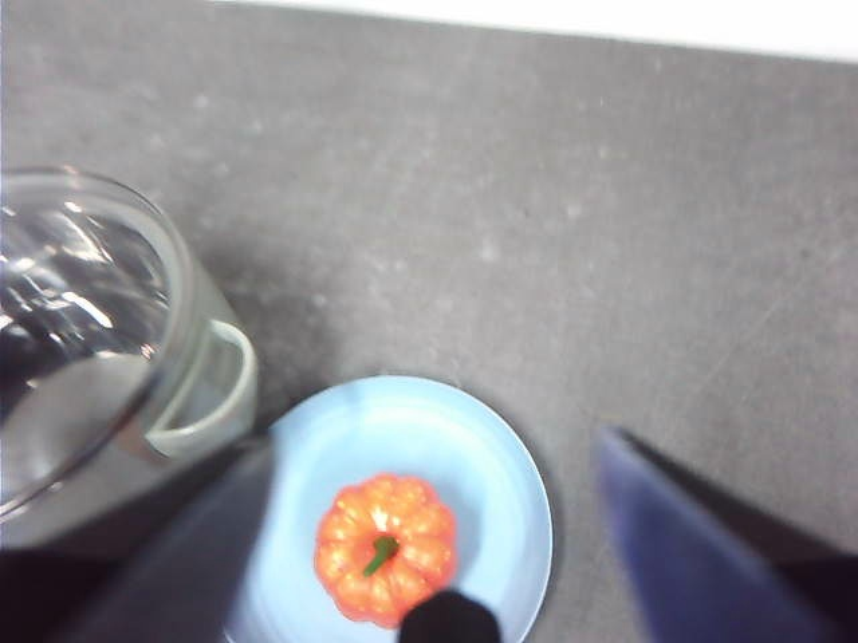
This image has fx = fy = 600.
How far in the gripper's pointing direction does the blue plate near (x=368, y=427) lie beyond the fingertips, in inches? ~9.6 inches.
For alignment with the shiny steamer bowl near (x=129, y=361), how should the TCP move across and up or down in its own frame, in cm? Left: 22.8 centimetres / down: 11.8 centimetres.
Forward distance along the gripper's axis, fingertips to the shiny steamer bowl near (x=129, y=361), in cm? ~29.2 centimetres.
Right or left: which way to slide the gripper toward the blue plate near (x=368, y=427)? Left.
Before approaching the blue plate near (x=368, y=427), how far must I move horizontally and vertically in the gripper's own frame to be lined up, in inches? Left: 1.9 inches / down: 5.8 inches.
